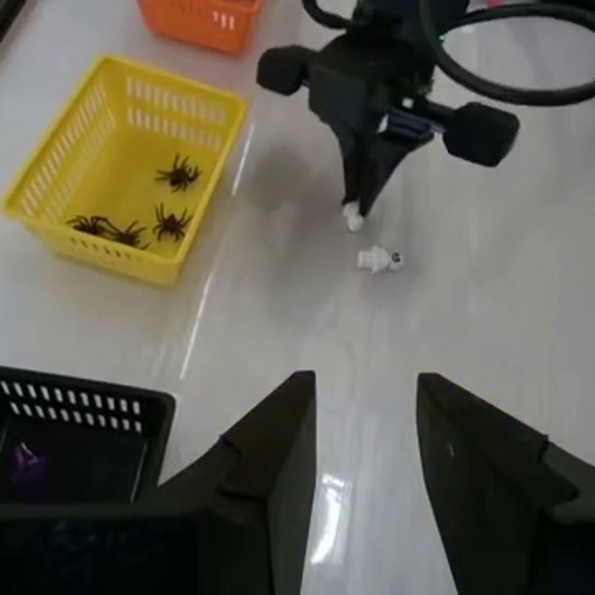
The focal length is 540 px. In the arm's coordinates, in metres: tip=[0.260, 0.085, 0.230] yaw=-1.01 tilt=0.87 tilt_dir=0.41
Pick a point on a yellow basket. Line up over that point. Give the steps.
Yellow basket: pixel (126, 157)
Where the gripper would land: (270, 531)
Gap right in the picture ≈ -0.122 m
Gap up in the picture ≈ 0.259 m
Picture right, in the arm's axes = (cos(yaw), sin(yaw)) = (cos(-1.01), sin(-1.01)) = (0.532, -0.847)
Picture up, in the arm's axes = (-sin(yaw), cos(yaw)) = (0.847, 0.532)
Move = gap right · picture right + gap up · picture up = -0.122 · (0.532, -0.847) + 0.259 · (0.847, 0.532) = (0.154, 0.241) m
Goal = tip + move = (0.260, 0.085) + (0.154, 0.241) = (0.414, 0.326) m
Distance to move = √(0.154² + 0.241²) = 0.286 m
Lined up before the move (within 0.02 m)? 0.286 ≥ 0.02, so no
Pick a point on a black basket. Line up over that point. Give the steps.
Black basket: pixel (35, 438)
Where the gripper would land: (270, 531)
Gap right in the picture ≈ -0.137 m
Gap up in the picture ≈ 0.045 m
Picture right, in the arm's axes = (cos(yaw), sin(yaw)) = (cos(-1.01), sin(-1.01)) = (0.532, -0.847)
Picture up, in the arm's axes = (-sin(yaw), cos(yaw)) = (0.847, 0.532)
Move = gap right · picture right + gap up · picture up = -0.137 · (0.532, -0.847) + 0.045 · (0.847, 0.532) = (-0.035, 0.140) m
Goal = tip + move = (0.260, 0.085) + (-0.035, 0.140) = (0.225, 0.225) m
Distance to move = √((-0.035)² + 0.140²) = 0.144 m
Lined up before the move (within 0.02 m)? 0.144 ≥ 0.02, so no
